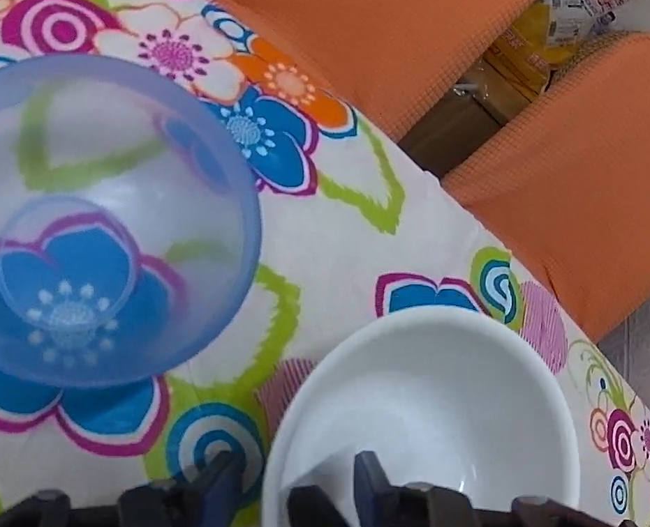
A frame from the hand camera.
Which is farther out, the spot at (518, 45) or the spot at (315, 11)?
the spot at (518, 45)
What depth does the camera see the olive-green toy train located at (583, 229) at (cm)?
I can't spot any olive-green toy train.
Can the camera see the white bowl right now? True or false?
true
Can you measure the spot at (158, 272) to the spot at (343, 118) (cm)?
approximately 13.5 centimeters
